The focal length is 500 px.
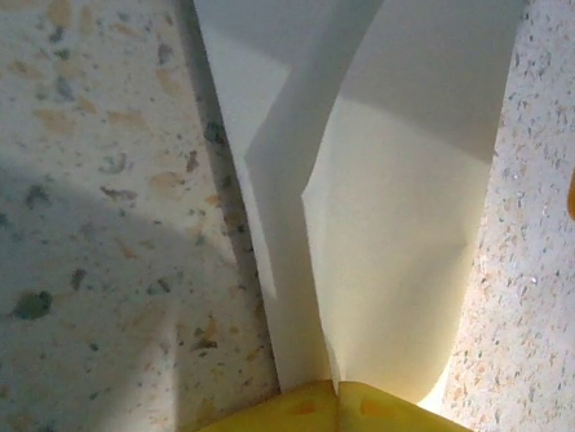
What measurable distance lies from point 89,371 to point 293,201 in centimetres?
3.6

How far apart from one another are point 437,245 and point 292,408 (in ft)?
0.153

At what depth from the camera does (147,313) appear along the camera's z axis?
68mm

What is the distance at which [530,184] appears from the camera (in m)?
0.139

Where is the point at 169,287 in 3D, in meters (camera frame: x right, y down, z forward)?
(-0.016, 0.010, 0.069)

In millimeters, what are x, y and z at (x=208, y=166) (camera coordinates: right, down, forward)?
(-11, -7, 70)

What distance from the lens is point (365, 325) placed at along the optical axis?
9.3 centimetres

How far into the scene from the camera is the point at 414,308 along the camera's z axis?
0.339ft

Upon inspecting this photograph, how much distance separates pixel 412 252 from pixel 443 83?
0.111ft

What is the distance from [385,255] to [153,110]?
0.051 meters

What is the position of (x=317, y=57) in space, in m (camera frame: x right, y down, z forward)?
(0.005, -0.024, 0.076)

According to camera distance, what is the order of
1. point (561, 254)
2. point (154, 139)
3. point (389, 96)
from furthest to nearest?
1. point (561, 254)
2. point (389, 96)
3. point (154, 139)

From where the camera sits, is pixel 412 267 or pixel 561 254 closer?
pixel 412 267

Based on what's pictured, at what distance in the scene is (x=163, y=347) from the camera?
0.070m

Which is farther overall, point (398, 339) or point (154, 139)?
point (398, 339)

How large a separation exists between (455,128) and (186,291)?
0.064m

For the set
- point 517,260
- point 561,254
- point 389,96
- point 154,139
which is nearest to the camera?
point 154,139

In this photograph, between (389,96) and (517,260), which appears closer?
(389,96)

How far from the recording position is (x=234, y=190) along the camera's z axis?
0.241 ft

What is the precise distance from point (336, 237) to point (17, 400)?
5.0 cm

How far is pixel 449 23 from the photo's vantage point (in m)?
0.096

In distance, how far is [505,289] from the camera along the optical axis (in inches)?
5.49

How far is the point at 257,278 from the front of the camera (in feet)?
0.260
